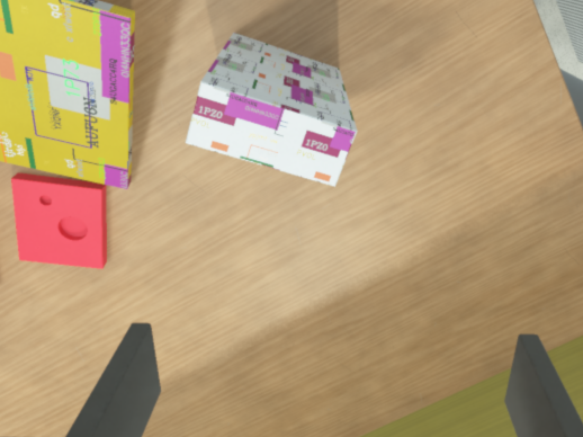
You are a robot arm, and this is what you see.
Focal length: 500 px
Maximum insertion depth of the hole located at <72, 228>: 0.7 centimeters
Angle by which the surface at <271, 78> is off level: 90 deg
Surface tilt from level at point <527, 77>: 0 deg
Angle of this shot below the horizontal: 59 deg
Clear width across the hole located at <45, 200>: 1.2 centimeters
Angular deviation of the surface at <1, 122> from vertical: 70 deg
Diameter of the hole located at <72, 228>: 2.9 centimeters
